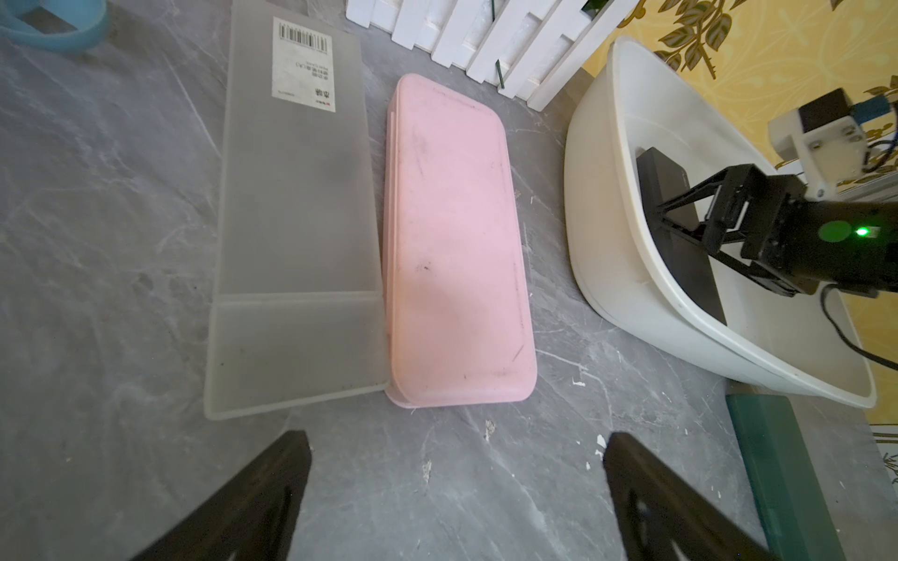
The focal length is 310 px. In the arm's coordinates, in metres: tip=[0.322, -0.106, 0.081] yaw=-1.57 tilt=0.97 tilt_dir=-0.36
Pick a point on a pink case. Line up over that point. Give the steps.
Pink case: at (463, 353)
Spot straight below the gripper: (379, 437)
Gap right in the image ≈ 0.032 m
Gap up in the image ≈ 0.037 m
Image right, in the arm's axes = (cos(yaw), sin(yaw)) = (cos(-1.57), sin(-1.57)) = (0.001, -1.000)
Image up, in the arm's axes = (-sin(yaw), cos(yaw)) = (1.000, 0.001)
Move = gap right × image right + gap up × image up = 0.032 × (0.001, -1.000) + 0.037 × (1.000, 0.001) = (0.037, -0.032) m
Target = tip + move = (0.322, -0.106) + (0.037, -0.032) = (0.359, -0.138) m
Distance to move = √(0.037² + (-0.032)²) = 0.049 m
Lined up already (within 0.02 m)? 0.049 ≥ 0.02, so no
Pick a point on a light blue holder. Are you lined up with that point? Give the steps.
Light blue holder: at (95, 18)
Spot straight below the gripper: (379, 437)
Gap right in the image ≈ -0.145 m
Gap up in the image ≈ 0.150 m
Image right, in the arm's axes = (cos(yaw), sin(yaw)) = (cos(-1.57), sin(-1.57)) = (0.001, -1.000)
Image up, in the arm's axes = (-sin(yaw), cos(yaw)) = (1.000, 0.001)
Move = gap right × image right + gap up × image up = -0.145 × (0.001, -1.000) + 0.150 × (1.000, 0.001) = (0.150, 0.145) m
Target = tip + move = (0.322, -0.106) + (0.150, 0.145) = (0.472, 0.039) m
Distance to move = √(0.150² + 0.145²) = 0.209 m
Lined up (within 0.02 m)? 0.209 ≥ 0.02, so no
